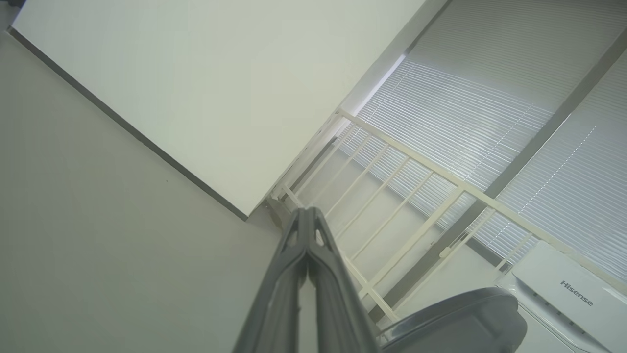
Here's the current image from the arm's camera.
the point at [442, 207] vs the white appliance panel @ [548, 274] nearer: The white appliance panel @ [548, 274]
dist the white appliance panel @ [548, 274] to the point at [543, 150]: 1.12m
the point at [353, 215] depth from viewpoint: 1.48m
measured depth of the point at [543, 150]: 1.19m
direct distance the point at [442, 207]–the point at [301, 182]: 0.94m
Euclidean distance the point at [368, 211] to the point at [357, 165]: 0.32m
